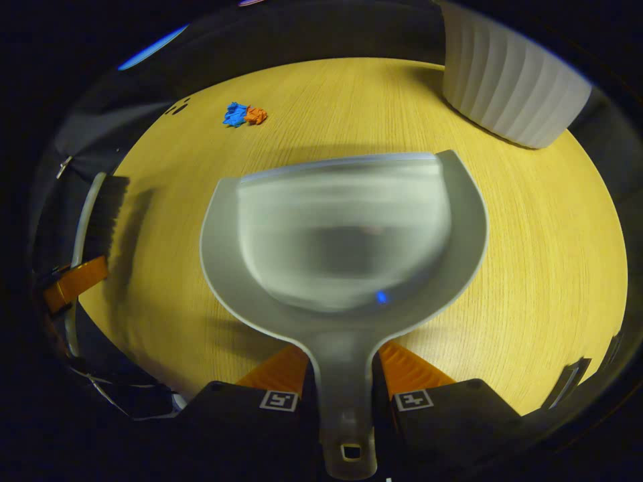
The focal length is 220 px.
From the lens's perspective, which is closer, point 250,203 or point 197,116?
point 250,203

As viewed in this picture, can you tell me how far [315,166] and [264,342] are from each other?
0.164 meters

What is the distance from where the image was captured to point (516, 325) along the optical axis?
10.2cm

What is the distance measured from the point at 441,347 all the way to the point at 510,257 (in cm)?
9.9

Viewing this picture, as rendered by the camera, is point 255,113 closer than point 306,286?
No

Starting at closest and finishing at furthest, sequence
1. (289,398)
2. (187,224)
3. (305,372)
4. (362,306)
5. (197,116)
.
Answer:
(289,398) → (305,372) → (362,306) → (187,224) → (197,116)

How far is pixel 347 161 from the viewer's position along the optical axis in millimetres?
162

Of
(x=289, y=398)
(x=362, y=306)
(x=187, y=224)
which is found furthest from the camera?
(x=187, y=224)

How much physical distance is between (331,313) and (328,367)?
0.052m

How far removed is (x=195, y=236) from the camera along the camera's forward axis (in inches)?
7.65

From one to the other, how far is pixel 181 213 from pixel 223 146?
11.2cm

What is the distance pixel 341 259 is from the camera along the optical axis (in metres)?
0.157

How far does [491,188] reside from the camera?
0.476ft

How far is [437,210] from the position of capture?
0.146 metres

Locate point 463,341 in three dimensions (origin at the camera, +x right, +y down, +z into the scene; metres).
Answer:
(0.099, 0.081, 0.112)

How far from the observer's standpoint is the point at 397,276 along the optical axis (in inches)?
5.62

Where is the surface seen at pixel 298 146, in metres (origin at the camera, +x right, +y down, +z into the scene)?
(-0.026, -0.112, 0.205)

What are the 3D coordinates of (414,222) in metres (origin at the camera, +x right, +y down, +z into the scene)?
(0.069, -0.016, 0.150)

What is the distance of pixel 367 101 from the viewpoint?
0.712 feet

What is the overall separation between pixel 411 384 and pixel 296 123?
0.949ft

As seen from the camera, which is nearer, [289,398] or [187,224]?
[289,398]

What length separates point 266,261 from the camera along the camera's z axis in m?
0.169

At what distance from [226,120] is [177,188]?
12.8 centimetres
